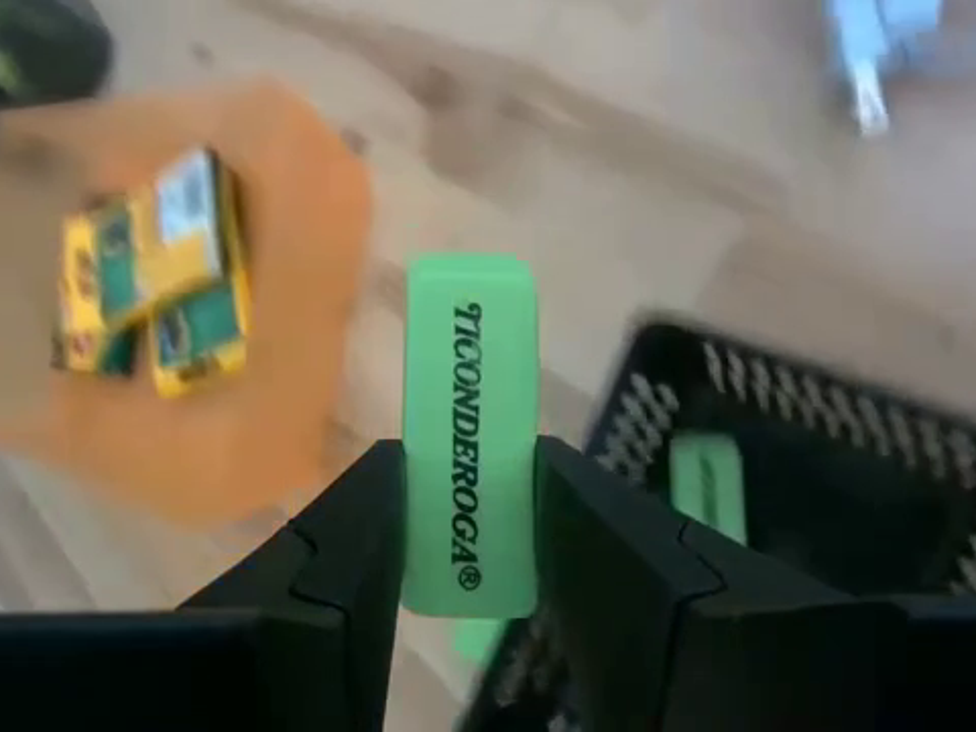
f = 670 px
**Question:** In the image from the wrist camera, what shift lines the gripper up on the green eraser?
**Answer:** Left by 0.2 centimeters; up by 1.0 centimeters.

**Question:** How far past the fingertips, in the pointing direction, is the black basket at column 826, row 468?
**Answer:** Approximately 8.8 centimeters.

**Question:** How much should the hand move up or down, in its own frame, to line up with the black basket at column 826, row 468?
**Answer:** Down by 4.9 centimeters.

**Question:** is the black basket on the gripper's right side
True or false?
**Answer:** True.

